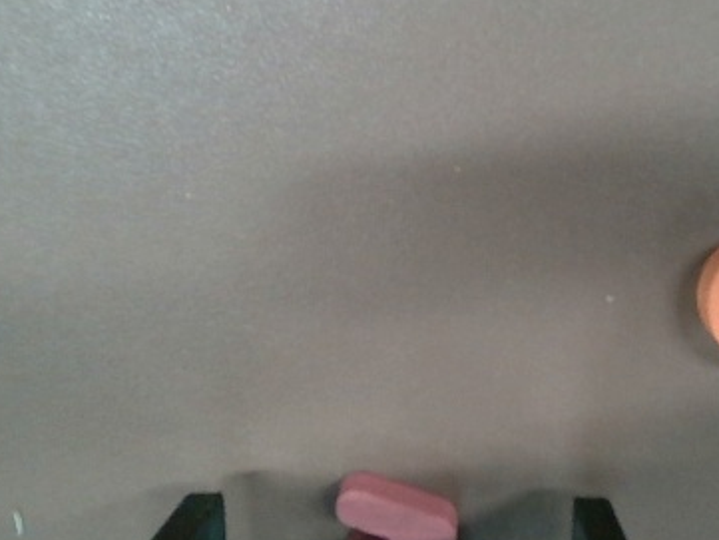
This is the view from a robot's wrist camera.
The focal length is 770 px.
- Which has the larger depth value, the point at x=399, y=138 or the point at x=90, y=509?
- the point at x=90, y=509
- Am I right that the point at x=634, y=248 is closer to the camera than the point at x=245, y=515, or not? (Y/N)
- Y
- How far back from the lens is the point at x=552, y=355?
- 150 millimetres
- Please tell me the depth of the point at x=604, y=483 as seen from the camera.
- 155 millimetres
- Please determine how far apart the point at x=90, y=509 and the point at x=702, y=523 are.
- 129 millimetres
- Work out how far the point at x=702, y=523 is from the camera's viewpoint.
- 153 millimetres
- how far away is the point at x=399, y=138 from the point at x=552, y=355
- 52 millimetres
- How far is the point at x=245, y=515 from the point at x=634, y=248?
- 98 millimetres
